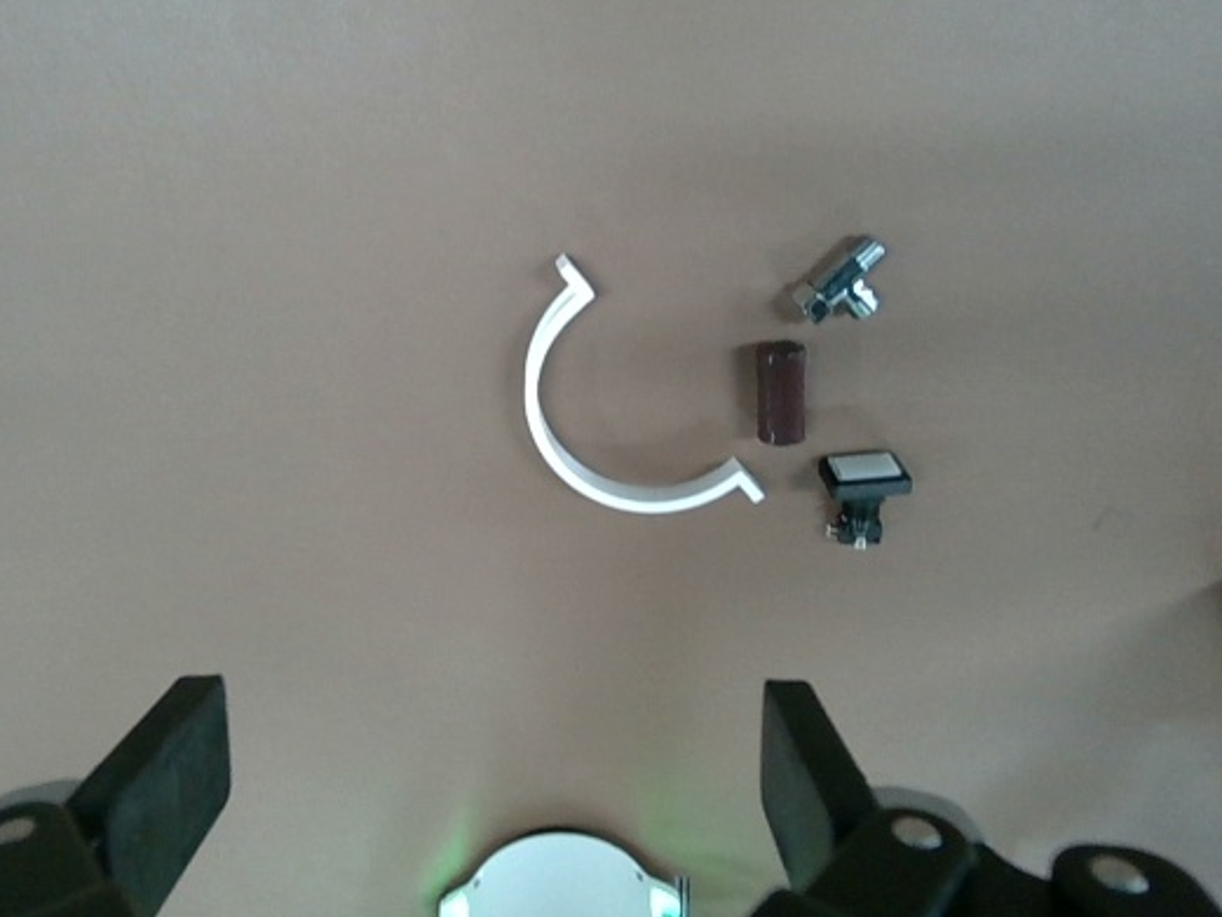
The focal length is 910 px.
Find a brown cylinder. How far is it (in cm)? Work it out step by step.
Location: (782, 359)
Endpoints: (781, 341), (781, 444)
Span in pixels = 444 - 341 = 103 px
Real span ≈ 6.5 cm
Distance from the camera = focal length × real span / span in pixels = 910 × 6.5 / 103 = 57.4 cm
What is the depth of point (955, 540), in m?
0.620
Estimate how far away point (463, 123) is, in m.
0.524
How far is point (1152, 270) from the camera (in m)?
0.560
